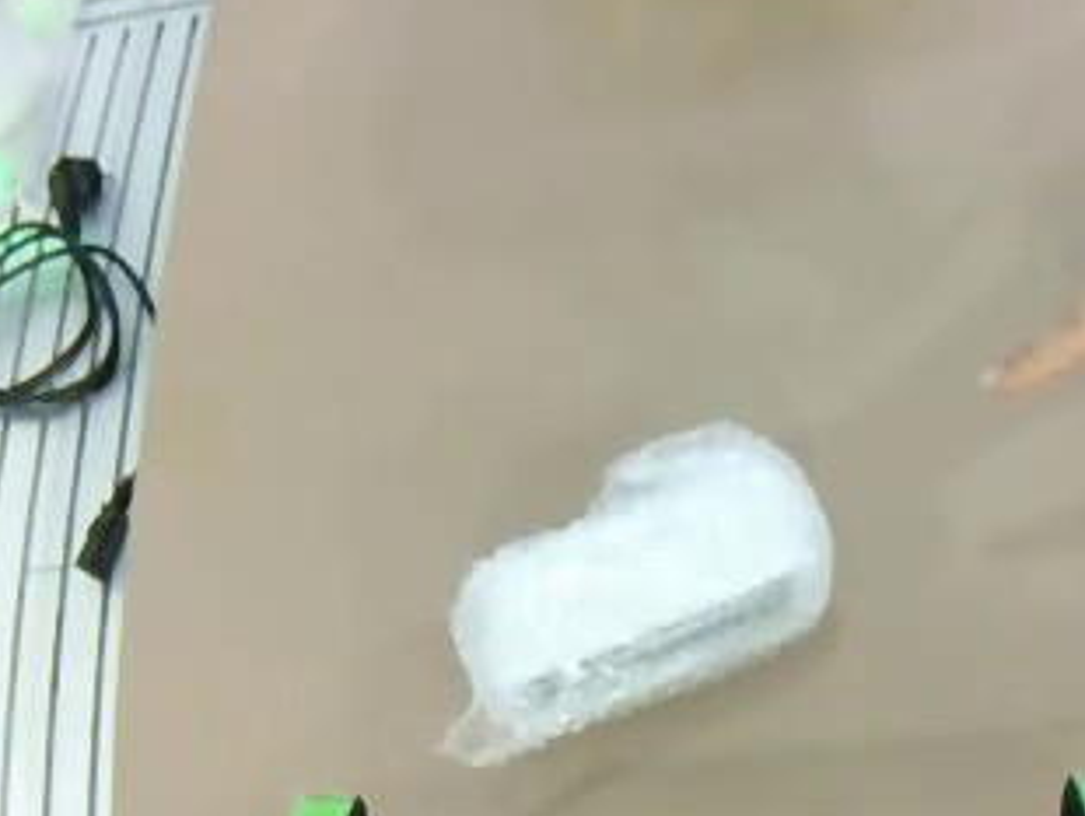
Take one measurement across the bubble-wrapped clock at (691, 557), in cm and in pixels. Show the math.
Actual span ≈ 14.9 cm
Endpoints: (455, 649), (821, 508)
Apparent span = √((821 − 455)² + (649 − 508)²) = 392 px
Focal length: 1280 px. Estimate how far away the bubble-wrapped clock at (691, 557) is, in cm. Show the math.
Depth = focal length × actual span / apparent span = 1280 × 14.9 / 392 = 48.7 cm
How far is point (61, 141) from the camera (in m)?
0.862
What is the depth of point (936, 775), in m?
0.512
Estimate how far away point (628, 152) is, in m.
0.661
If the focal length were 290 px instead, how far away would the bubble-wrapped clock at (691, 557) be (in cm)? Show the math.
Depth = focal length × actual span / apparent span = 290 × 14.9 / 392 = 11.0 cm
